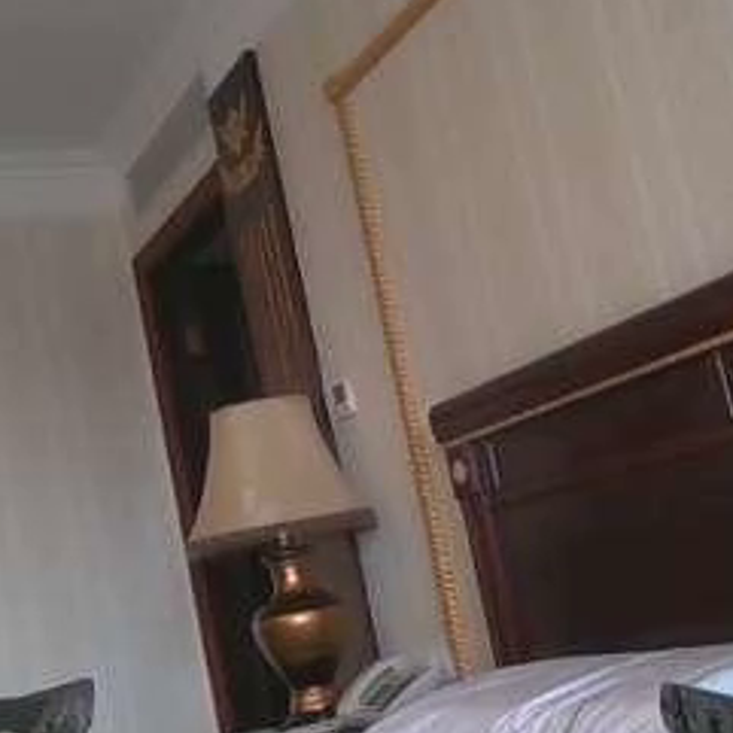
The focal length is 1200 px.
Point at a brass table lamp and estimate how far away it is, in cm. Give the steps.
Pixel: (278, 497)
Opposite edges: (216, 414), (346, 648)
Size in the image = √((346 - 216)² + (648 - 414)²) = 268 px
Physical size ≈ 61.0 cm
Depth = focal length × physical size / size in the image = 1200 × 61.0 / 268 = 273.1 cm
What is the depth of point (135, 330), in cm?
409.9
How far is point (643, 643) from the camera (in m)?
1.95
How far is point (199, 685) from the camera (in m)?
3.92
